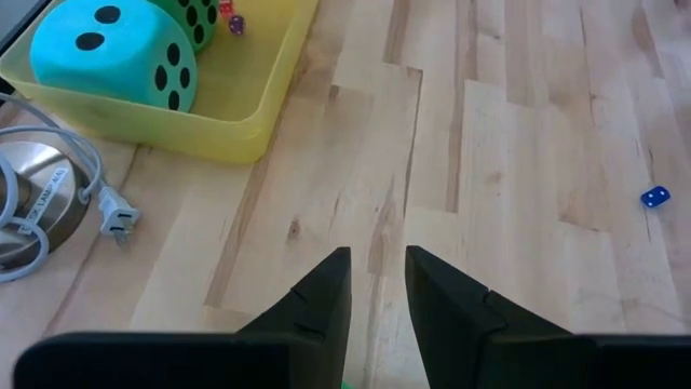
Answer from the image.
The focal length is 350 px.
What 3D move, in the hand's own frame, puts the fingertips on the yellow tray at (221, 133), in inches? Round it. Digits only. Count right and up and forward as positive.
(-4, +1, +6)
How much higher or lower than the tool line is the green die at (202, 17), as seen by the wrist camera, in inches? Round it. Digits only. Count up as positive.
+4
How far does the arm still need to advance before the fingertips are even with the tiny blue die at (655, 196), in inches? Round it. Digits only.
7
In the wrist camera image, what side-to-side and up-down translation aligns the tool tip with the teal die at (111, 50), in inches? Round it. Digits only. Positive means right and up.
(-7, +3)
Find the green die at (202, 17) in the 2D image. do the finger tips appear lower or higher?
Lower.
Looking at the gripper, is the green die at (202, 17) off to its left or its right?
left
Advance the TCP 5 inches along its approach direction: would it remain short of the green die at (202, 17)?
Yes.
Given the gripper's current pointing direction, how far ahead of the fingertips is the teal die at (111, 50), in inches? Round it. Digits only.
6
